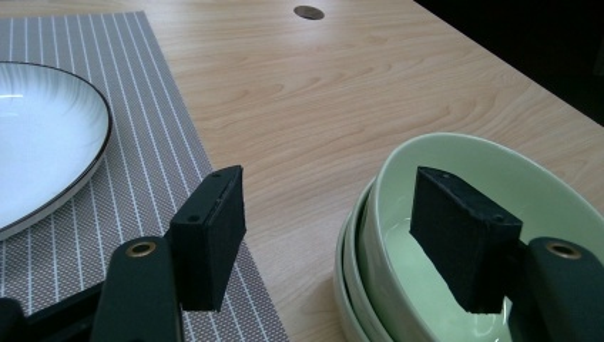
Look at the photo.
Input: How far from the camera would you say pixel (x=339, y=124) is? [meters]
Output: 0.325m or so.
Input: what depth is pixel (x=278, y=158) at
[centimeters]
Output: 28.1cm, roughly.
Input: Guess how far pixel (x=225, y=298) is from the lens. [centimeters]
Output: Depth: 19.6cm.
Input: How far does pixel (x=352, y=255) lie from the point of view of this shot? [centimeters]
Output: It's about 12.5cm away.
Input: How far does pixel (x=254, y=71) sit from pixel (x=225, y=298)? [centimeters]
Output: Just about 25.6cm.
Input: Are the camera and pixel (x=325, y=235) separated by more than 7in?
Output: Yes
